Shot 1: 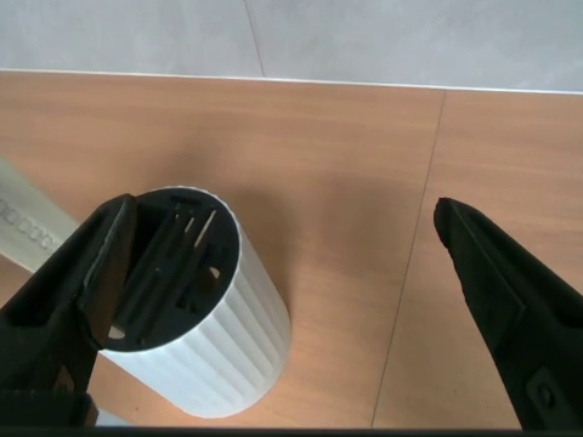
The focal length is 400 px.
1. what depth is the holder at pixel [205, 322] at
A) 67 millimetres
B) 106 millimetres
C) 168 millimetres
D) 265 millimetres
D) 265 millimetres
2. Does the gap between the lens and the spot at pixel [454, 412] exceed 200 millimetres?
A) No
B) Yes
B) Yes
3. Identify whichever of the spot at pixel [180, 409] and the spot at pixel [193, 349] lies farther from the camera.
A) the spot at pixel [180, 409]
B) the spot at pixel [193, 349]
A) the spot at pixel [180, 409]
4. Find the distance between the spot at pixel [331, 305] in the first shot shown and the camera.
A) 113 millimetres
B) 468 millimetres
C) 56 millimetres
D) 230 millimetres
B) 468 millimetres
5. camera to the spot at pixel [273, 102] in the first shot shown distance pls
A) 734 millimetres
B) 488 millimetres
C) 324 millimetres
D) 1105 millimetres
A) 734 millimetres
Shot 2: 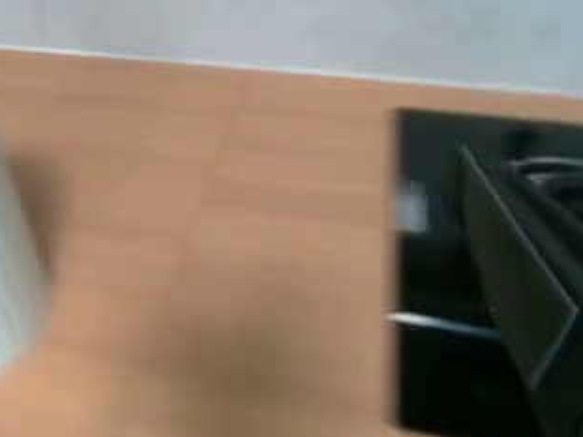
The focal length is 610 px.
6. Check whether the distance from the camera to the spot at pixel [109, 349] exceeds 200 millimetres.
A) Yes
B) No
A) Yes
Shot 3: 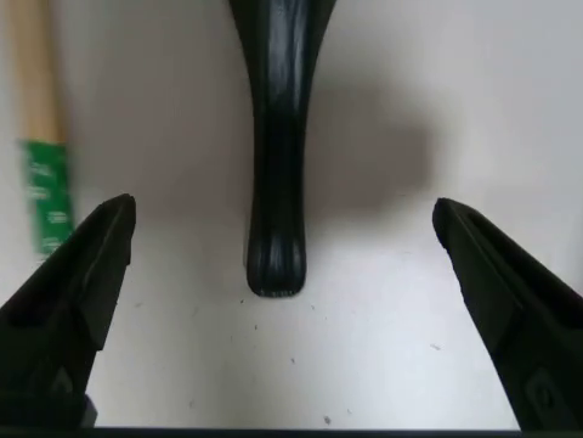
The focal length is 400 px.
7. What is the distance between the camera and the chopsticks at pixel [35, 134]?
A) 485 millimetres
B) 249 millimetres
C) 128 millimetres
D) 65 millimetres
C) 128 millimetres
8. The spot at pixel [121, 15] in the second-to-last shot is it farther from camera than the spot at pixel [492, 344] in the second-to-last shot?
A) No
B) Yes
B) Yes
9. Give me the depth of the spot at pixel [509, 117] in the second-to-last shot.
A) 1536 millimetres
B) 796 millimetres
B) 796 millimetres
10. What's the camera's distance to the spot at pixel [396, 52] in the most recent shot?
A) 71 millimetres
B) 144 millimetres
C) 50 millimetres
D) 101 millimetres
B) 144 millimetres
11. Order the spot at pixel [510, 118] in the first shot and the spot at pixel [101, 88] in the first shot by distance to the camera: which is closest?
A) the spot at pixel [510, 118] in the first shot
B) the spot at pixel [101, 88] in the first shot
A) the spot at pixel [510, 118] in the first shot
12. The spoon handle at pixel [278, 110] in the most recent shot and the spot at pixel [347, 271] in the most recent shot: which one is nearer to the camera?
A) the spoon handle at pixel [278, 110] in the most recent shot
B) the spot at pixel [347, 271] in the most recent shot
A) the spoon handle at pixel [278, 110] in the most recent shot
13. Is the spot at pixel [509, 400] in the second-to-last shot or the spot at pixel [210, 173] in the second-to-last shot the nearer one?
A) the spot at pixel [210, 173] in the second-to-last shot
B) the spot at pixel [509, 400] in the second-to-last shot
B) the spot at pixel [509, 400] in the second-to-last shot
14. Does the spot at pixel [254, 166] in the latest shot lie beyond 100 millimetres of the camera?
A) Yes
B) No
A) Yes
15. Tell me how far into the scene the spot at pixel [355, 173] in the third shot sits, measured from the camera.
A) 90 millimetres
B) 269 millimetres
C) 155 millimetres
C) 155 millimetres
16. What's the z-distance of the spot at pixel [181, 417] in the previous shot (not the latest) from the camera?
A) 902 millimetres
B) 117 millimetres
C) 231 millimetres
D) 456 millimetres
D) 456 millimetres
